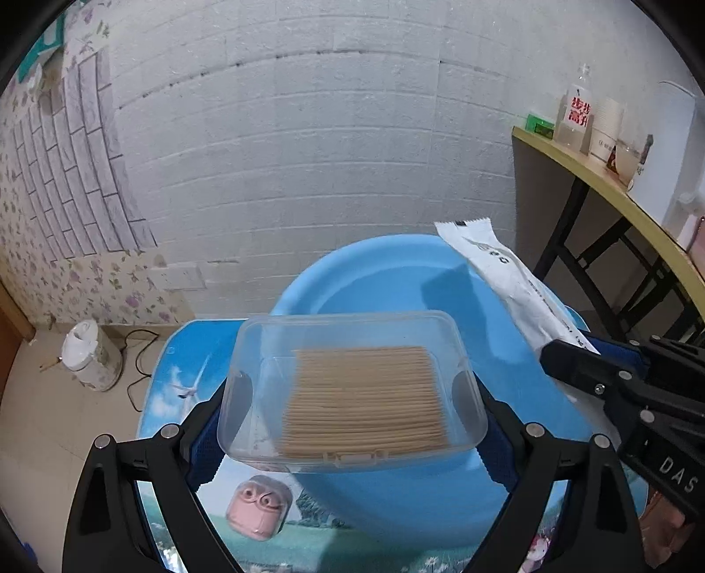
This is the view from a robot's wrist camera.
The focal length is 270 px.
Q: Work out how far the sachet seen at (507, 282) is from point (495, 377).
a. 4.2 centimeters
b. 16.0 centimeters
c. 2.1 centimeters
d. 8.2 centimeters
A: b. 16.0 centimeters
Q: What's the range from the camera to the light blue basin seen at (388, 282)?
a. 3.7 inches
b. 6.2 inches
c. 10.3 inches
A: c. 10.3 inches
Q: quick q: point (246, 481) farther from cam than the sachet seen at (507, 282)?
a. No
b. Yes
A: b. Yes
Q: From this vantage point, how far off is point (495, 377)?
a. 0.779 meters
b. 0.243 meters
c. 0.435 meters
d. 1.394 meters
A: b. 0.243 meters
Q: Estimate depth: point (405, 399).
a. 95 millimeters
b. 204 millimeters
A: a. 95 millimeters
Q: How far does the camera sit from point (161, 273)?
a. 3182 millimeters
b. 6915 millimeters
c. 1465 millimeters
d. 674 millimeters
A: d. 674 millimeters
